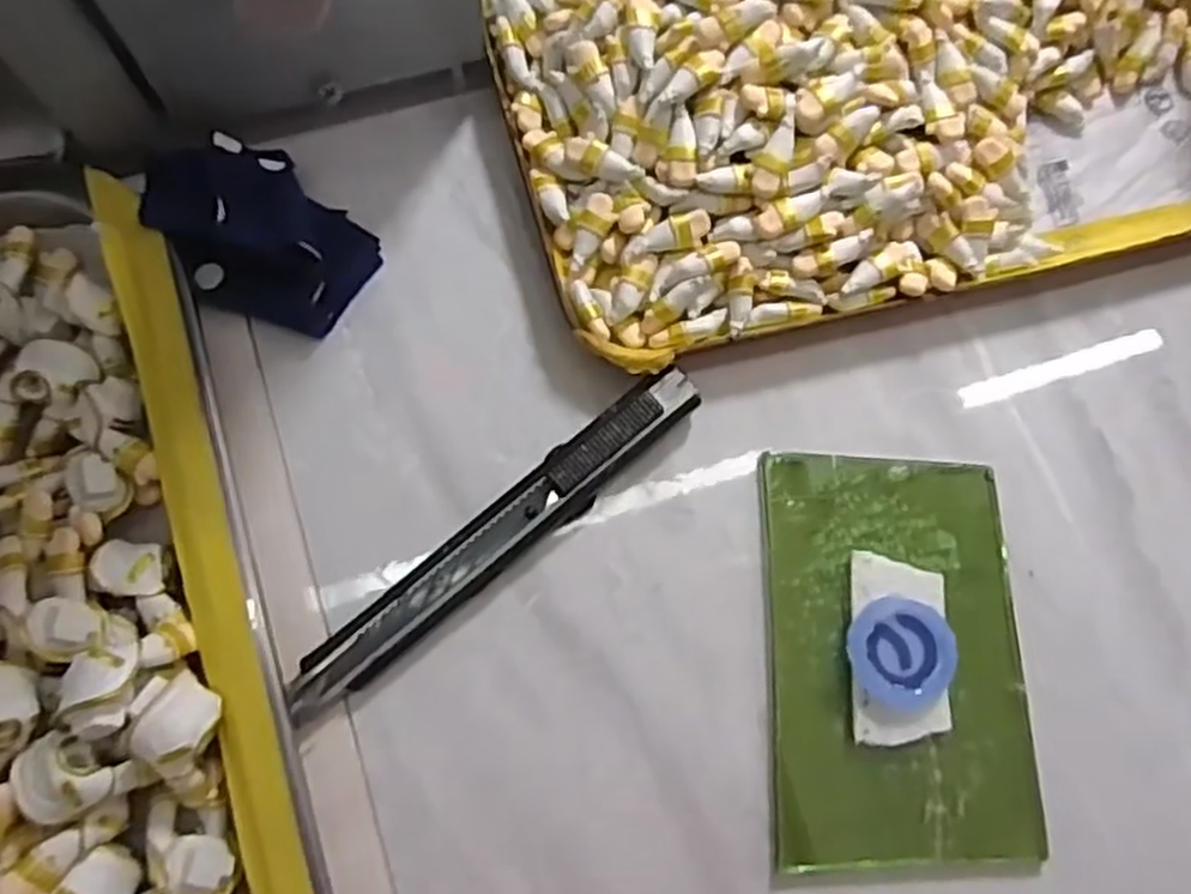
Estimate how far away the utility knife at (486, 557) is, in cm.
22.4
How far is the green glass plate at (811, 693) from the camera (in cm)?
22.3
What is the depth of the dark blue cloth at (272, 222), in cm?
23.2
